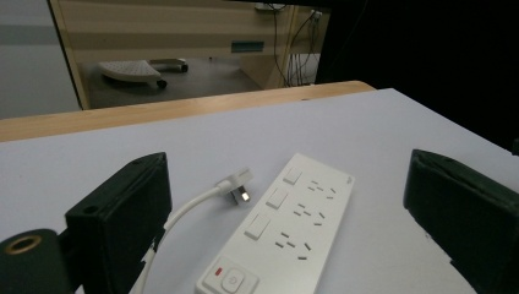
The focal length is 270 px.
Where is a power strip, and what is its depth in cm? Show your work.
Pixel: (271, 259)
Opposite edges: (249, 215), (321, 269)
Apparent span = √((321 − 249)² + (269 − 215)²) = 90 px
Physical span ≈ 8.3 cm
Depth = focal length × physical span / apparent span = 270 × 8.3 / 90 = 24.9 cm
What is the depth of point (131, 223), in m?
0.068
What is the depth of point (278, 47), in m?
1.649
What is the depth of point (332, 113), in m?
0.522
